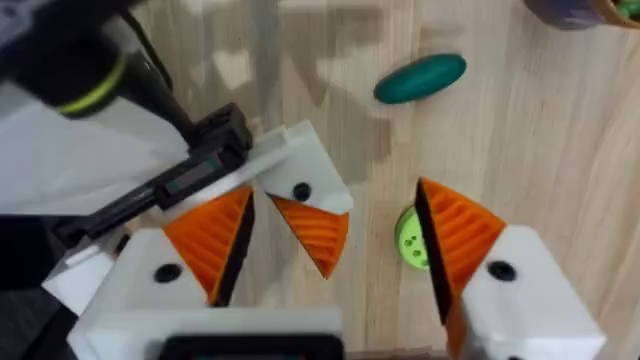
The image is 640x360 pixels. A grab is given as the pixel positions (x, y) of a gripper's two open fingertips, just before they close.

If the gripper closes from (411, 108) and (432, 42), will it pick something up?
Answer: Yes

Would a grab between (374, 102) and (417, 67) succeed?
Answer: No

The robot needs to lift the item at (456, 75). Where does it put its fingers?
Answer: [[409, 50], [422, 103]]

